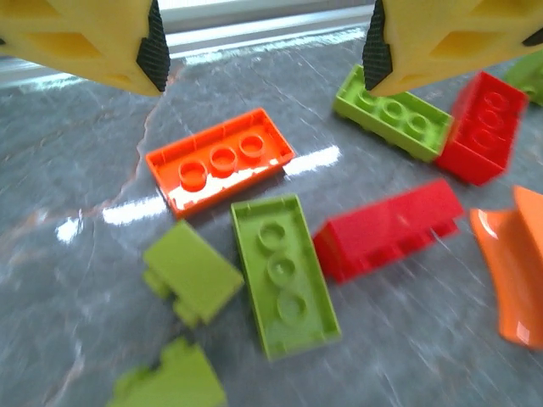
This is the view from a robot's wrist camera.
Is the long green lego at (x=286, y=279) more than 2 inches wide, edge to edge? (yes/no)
No
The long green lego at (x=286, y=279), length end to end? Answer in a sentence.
It's 2.6 inches long.
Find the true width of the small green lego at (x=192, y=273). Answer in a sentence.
That'd be about 1.3 inches.
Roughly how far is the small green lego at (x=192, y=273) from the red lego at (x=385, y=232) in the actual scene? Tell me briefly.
Looks like 3.0 inches.
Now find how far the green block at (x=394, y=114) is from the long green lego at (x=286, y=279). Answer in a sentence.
They're about 4.6 inches apart.
